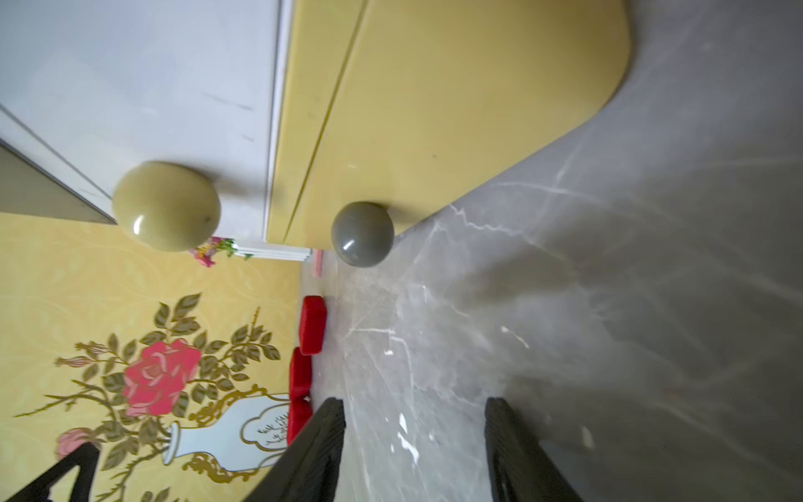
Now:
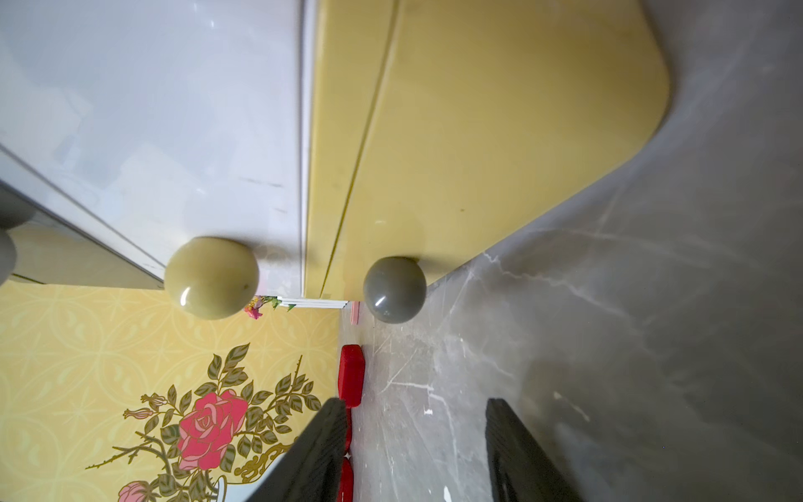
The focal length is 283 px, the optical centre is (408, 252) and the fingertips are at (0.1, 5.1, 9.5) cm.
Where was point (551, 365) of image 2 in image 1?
[501, 305]
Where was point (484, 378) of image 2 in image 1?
[443, 319]
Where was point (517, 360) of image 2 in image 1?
[473, 302]
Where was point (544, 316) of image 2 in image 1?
[500, 262]
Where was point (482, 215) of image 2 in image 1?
[452, 164]
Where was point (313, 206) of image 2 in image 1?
[283, 136]
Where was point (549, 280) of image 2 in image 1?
[507, 230]
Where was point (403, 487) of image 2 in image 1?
[362, 419]
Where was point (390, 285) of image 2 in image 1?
[359, 230]
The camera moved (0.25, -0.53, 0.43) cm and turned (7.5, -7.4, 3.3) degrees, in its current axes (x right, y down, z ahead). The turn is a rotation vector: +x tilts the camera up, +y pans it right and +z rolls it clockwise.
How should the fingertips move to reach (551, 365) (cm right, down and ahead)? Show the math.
In image 1: (501, 305)
Lens distortion: small, but non-square pixels can throw off triangulation
Estimated depth ≈ 9.0 cm
Right of the camera ≈ 4.5 cm
Down from the camera ≈ 3.3 cm
From the fingertips = (right, down, depth) - fingertips = (4.5, 3.3, 9.0) - (0.1, 5.1, 9.5) = (4.4, -1.8, -0.5) cm
Between the fingers? no
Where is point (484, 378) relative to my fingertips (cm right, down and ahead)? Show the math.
In image 1: (443, 319)
Lens distortion: small, but non-square pixels can throw off triangulation
Estimated depth ≈ 12.0 cm
Right of the camera ≈ 3.2 cm
Down from the camera ≈ 5.0 cm
From the fingertips = (right, down, depth) - fingertips = (3.2, 5.0, 12.0) - (0.1, 5.1, 9.5) = (3.1, -0.1, 2.5) cm
Between the fingers? no
